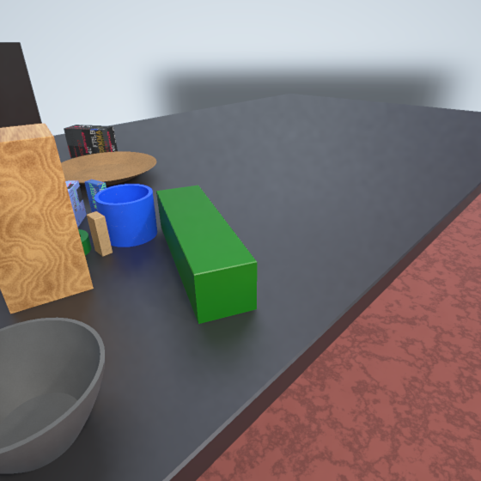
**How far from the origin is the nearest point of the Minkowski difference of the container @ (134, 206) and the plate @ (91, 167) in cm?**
14.0

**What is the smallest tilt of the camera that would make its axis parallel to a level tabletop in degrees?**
29

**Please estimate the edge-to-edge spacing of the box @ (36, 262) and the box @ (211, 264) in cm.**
9.3

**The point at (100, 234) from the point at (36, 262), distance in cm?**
9.7

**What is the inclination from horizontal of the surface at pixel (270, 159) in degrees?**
0

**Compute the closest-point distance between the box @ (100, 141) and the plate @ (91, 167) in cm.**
1.3

